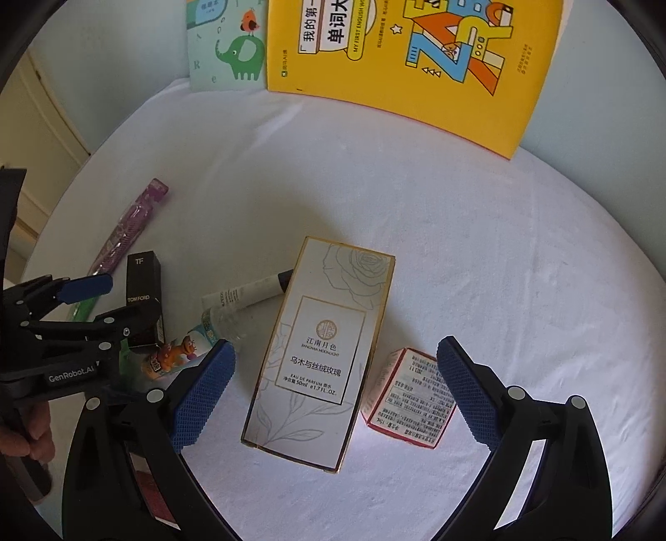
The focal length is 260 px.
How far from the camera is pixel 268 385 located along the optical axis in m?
0.103

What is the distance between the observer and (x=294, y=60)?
23.6 cm

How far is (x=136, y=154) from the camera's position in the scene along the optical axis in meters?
0.253

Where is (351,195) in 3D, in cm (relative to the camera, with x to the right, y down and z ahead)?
(1.2, -6.3, 20.3)

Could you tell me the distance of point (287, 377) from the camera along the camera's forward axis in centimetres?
10.4

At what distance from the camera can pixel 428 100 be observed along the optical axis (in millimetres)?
221

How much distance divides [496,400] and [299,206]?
7.30 inches

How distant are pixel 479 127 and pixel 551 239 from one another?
0.464 feet

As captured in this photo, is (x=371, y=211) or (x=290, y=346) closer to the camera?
(x=290, y=346)

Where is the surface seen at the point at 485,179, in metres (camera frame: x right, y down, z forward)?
(0.149, -0.093, 0.212)

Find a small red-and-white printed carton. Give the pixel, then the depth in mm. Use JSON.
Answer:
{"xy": [412, 399], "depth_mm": 106}

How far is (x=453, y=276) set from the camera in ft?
0.572

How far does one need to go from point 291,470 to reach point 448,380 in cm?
11.5

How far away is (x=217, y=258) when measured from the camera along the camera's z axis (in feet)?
0.604

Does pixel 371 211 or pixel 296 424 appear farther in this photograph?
pixel 371 211

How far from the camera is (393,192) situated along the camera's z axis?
20.4 centimetres

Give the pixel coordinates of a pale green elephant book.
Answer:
[224,46]

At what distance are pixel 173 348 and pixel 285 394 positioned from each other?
0.089 metres

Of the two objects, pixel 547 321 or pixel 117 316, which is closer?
pixel 117 316
